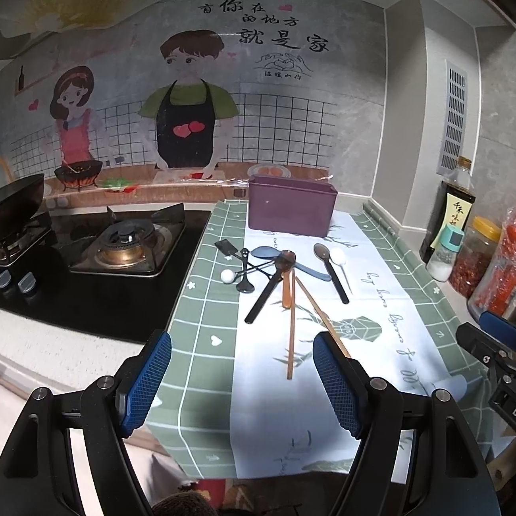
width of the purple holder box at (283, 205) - 0.18 metres
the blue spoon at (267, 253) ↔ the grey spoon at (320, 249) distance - 0.11 metres
